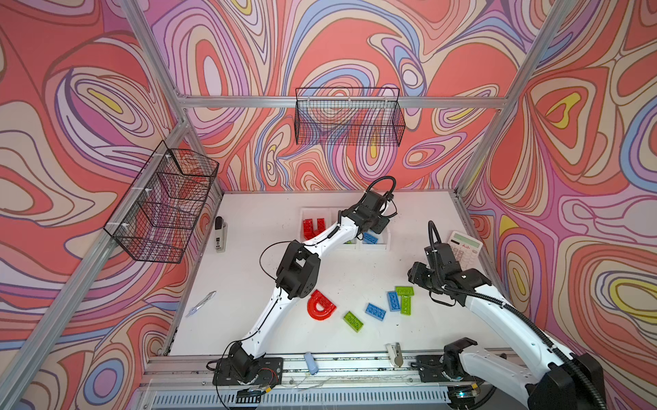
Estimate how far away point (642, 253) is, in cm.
53.7
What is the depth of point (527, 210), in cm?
85.0
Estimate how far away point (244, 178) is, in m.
1.22
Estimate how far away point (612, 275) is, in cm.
59.5
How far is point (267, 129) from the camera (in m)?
1.03
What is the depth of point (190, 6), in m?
0.73
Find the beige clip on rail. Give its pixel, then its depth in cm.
(396, 357), 75.3 cm
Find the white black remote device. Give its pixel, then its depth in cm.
(221, 227), 104.1 cm
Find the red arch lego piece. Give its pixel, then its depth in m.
(319, 308), 0.865 m
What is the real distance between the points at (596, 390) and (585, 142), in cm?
59.0
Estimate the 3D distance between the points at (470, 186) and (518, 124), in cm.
36.0
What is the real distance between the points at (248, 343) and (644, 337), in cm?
89.0
